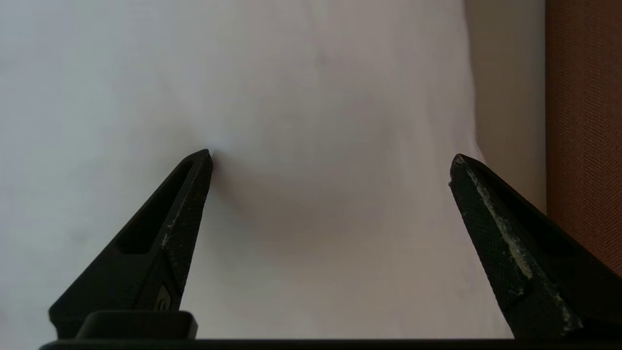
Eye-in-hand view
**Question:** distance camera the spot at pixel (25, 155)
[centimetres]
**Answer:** 11.6 cm

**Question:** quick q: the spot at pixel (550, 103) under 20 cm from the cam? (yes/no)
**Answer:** no

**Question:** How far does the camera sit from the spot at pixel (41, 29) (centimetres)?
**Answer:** 11.1 cm

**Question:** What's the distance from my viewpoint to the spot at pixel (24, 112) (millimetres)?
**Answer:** 115 mm

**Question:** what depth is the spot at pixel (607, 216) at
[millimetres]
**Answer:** 302 mm

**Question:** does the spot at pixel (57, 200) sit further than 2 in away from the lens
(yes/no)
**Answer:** yes

